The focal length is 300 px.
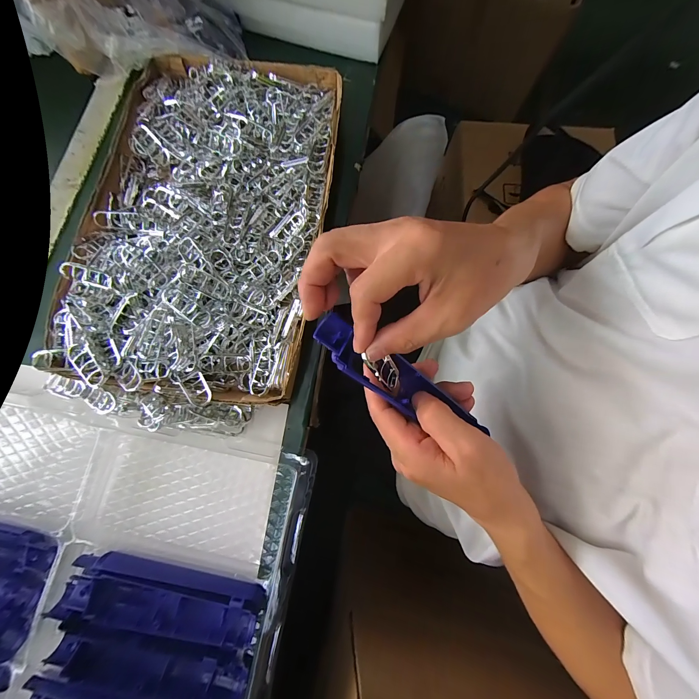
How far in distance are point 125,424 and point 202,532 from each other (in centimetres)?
13.4

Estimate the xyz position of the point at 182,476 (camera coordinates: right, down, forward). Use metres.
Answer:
(-0.174, 0.132, 0.314)

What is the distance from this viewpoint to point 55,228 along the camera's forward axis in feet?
1.257

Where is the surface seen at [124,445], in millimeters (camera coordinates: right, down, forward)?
(-238, 101, 319)

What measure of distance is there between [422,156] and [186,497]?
3.069ft

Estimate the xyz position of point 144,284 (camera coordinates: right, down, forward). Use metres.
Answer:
(-0.217, -0.069, 0.319)

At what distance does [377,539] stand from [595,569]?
57.5cm

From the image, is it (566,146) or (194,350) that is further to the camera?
(566,146)

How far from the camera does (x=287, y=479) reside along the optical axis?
1.010ft

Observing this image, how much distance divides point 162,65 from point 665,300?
612 millimetres

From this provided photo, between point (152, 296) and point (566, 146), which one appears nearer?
point (152, 296)

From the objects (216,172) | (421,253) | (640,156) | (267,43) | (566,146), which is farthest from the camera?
(566,146)

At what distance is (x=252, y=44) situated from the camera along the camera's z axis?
0.468 meters

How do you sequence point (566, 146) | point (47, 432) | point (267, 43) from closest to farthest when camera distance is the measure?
point (47, 432)
point (267, 43)
point (566, 146)

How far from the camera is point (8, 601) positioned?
0.915 ft

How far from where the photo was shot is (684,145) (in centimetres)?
21.5

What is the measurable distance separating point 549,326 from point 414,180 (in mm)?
700

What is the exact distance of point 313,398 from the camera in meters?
0.343

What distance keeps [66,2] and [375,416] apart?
1.955 feet

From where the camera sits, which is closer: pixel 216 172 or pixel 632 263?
pixel 632 263

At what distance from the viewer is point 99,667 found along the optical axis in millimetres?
256

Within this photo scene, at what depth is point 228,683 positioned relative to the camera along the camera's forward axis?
0.880ft

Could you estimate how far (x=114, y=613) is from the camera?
10.59 inches
